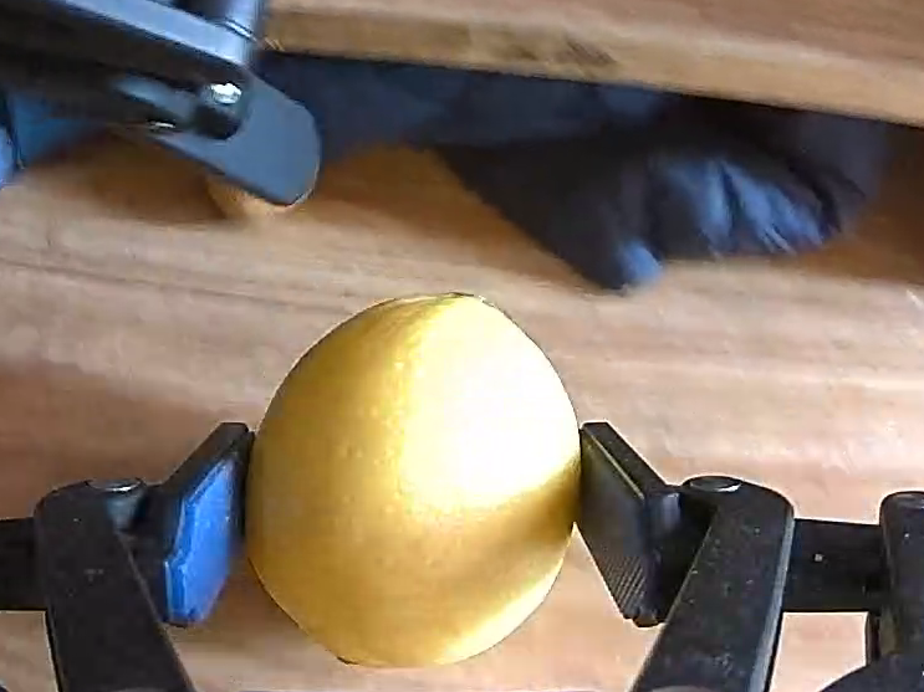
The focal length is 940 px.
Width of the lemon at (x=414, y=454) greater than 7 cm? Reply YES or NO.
NO

